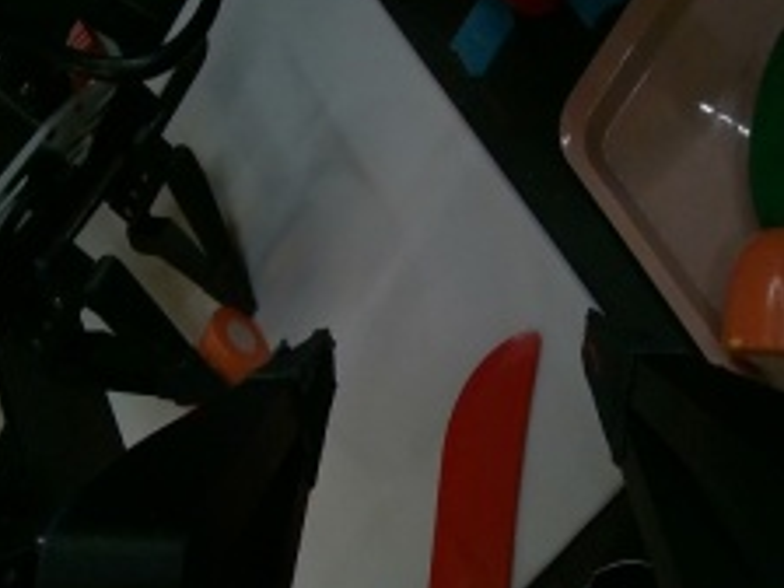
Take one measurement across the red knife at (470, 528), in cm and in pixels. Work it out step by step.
Real span ≈ 4.1 cm
Edges: (437, 525), (513, 534)
Span in pixels = sqrt((513 - 437)^2 + (534 - 525)^2) = 77 px
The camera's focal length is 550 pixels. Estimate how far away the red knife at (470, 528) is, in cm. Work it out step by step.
Distance from the camera = focal length * real span / span in pixels = 550 * 4.1 / 77 = 29.3 cm
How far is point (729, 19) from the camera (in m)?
0.261
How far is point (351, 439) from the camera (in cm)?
33.1
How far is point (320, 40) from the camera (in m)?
0.378
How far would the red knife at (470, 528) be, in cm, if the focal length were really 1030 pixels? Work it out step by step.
Distance from the camera = focal length * real span / span in pixels = 1030 * 4.1 / 77 = 54.8 cm
